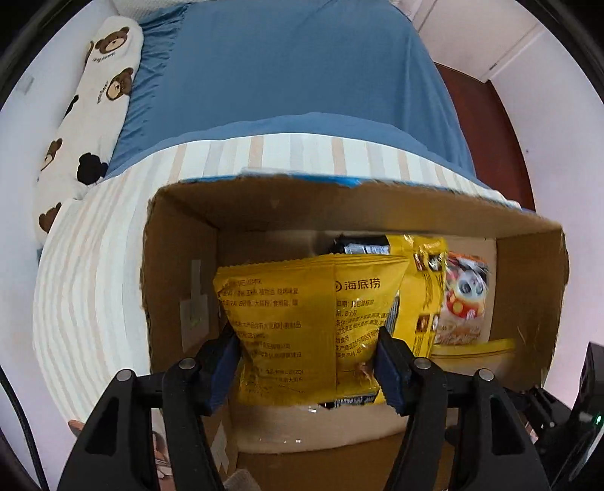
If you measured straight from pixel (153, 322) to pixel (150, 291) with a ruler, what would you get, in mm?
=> 14 millimetres
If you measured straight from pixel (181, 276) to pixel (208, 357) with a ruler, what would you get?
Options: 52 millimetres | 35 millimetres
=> 52 millimetres
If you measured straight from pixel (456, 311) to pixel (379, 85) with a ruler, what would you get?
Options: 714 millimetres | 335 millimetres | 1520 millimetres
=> 714 millimetres
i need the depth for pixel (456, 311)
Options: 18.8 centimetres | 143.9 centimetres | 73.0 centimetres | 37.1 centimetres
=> 18.8 centimetres
